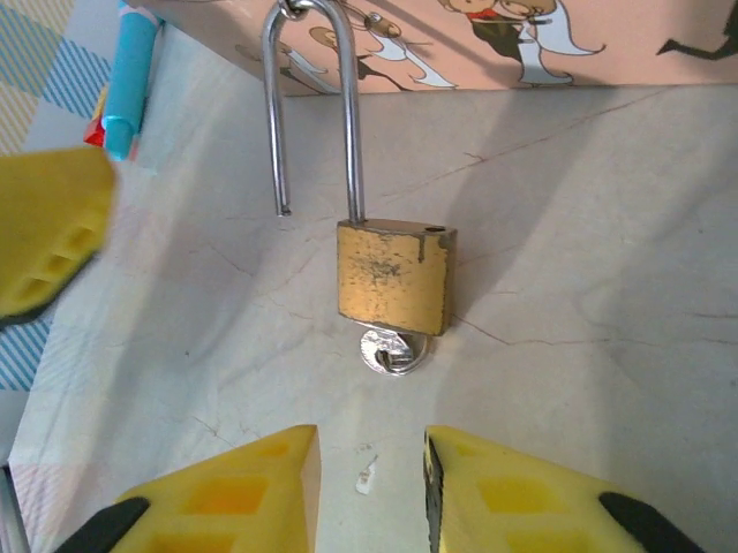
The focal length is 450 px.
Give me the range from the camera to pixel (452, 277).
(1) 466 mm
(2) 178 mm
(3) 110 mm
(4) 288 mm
(3)
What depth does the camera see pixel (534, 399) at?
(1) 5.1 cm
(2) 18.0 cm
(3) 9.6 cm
(3)
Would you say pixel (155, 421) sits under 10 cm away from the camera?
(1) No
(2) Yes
(1)
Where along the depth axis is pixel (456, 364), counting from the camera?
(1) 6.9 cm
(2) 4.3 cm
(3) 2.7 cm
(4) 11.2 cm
(4)
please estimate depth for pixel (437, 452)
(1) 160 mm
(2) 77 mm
(2)
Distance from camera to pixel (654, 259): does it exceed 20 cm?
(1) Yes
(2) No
(2)
